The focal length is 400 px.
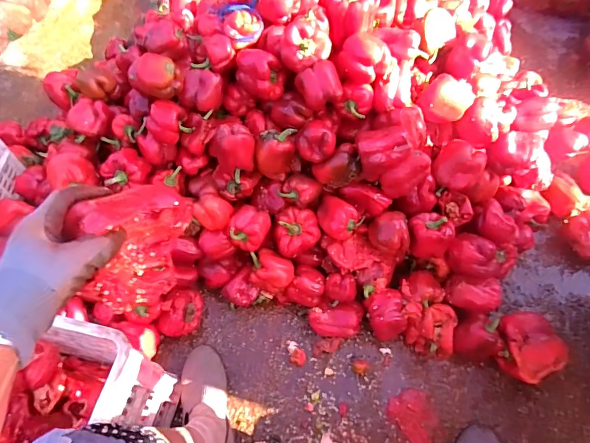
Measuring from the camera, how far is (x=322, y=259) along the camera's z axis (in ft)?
2.937

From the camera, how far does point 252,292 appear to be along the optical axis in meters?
0.889

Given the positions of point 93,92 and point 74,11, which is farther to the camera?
point 74,11

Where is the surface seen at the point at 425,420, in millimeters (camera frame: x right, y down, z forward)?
(249, 379, 764)

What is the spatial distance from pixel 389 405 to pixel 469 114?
0.609 metres

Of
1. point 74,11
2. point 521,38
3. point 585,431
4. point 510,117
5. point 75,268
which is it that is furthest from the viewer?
point 74,11

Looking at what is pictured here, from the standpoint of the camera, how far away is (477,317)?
80.8cm

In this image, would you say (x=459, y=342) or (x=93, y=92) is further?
(x=93, y=92)

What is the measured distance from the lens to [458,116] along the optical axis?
32.11 inches

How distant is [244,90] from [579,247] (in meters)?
0.836

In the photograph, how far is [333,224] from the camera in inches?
32.09

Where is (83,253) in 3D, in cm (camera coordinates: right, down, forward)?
(-17.7, 2.7, 33.4)

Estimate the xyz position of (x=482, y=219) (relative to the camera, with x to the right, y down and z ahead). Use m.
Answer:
(0.394, -0.004, 0.841)

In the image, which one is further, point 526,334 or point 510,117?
point 510,117

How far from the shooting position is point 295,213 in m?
0.842

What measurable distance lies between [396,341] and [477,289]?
0.196m

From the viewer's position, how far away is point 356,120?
85.1 cm

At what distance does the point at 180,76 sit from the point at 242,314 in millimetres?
515

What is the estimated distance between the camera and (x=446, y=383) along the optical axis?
80.8 cm

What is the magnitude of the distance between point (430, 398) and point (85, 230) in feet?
2.348

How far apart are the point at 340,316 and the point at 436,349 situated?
20.5 centimetres

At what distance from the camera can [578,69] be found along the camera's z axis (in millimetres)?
1321

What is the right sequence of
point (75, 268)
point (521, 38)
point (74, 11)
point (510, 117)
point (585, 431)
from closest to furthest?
point (75, 268) < point (585, 431) < point (510, 117) < point (521, 38) < point (74, 11)
